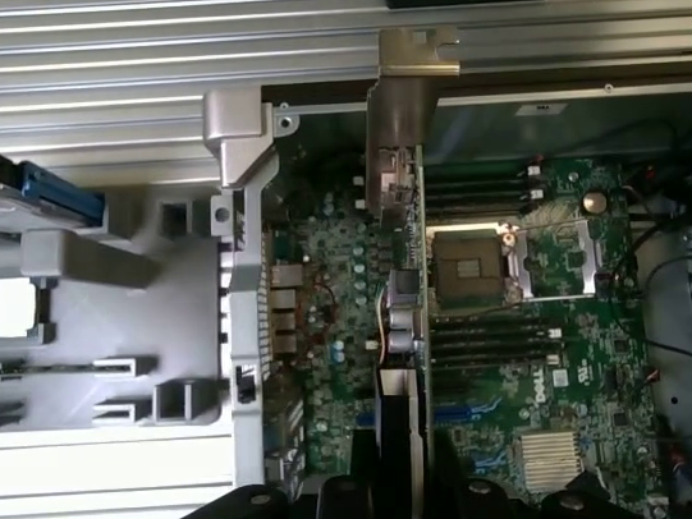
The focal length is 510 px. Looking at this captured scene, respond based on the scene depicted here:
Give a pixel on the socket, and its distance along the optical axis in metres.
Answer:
[463,262], 0.424 metres

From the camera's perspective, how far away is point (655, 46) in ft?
1.516

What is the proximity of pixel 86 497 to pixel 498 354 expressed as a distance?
0.368 m

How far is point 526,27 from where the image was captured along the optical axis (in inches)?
18.45

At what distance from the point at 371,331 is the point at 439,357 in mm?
59

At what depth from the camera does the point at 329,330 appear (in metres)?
0.421

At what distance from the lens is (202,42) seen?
0.478 meters

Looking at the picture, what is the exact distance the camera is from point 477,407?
408 mm

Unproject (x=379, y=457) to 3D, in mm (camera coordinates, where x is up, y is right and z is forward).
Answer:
(-49, 8, 126)

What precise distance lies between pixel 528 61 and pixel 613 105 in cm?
18.4

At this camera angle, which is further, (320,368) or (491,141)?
(320,368)

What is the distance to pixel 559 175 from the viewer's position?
17.02 inches

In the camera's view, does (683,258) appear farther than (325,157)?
Yes

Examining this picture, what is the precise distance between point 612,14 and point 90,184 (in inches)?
20.39

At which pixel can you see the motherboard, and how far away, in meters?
(521, 358), 0.409 meters

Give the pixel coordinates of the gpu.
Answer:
(401, 166)

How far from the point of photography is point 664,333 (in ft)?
1.396

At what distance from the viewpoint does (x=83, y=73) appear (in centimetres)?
47.8

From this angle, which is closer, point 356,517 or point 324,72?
point 356,517

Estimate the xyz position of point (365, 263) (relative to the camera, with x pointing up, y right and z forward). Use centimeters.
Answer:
(-0.4, 1.6, 42.6)
